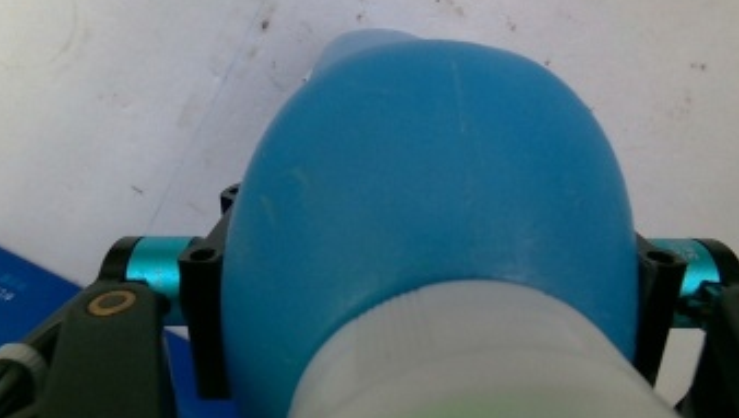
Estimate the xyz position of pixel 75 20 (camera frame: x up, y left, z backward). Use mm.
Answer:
(77, 121, -192)

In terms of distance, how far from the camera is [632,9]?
200mm

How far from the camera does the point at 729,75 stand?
0.211 metres

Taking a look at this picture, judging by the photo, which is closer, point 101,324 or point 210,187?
point 101,324

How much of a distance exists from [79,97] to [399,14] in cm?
14.1

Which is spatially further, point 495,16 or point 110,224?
point 110,224

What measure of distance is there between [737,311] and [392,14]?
6.35 inches

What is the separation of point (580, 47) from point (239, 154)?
157mm

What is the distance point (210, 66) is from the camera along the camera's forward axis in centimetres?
20.0

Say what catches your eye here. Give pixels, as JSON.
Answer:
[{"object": "white cap", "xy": [484, 388]}]

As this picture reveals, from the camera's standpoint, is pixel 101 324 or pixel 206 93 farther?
pixel 206 93

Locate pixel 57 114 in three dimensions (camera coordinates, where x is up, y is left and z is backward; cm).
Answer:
(4.1, 13.5, -20.4)

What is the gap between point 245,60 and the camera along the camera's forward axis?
200mm

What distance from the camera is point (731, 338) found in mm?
78

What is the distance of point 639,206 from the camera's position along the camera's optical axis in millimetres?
231

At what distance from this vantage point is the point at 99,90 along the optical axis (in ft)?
0.660

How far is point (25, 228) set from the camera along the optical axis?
0.718 ft

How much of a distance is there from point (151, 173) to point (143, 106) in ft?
0.100
